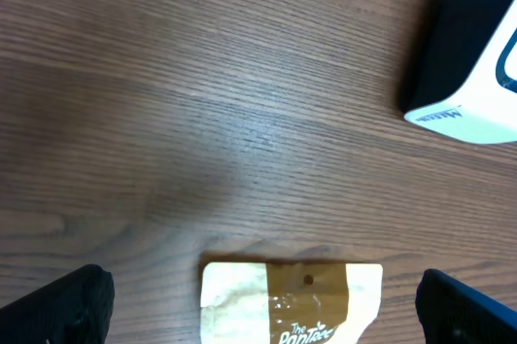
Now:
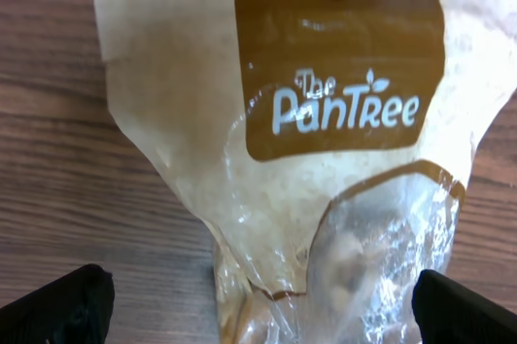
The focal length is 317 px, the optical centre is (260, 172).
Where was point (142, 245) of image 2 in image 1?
out of view
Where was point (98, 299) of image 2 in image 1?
on the gripper
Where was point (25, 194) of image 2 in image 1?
out of view
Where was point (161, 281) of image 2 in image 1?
out of view
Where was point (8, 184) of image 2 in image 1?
out of view
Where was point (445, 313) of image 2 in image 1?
on the gripper
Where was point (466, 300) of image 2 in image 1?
on the gripper
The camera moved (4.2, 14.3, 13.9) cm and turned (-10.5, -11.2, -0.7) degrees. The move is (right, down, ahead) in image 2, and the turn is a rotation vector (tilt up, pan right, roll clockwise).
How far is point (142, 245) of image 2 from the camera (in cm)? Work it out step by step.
Match in image 1: out of view, so can't triangulate
Estimated depth ≈ 15.1 cm
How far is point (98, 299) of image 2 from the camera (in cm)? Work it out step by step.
Match in image 1: it moves with the camera, so can't triangulate
Estimated depth ≈ 9.1 cm
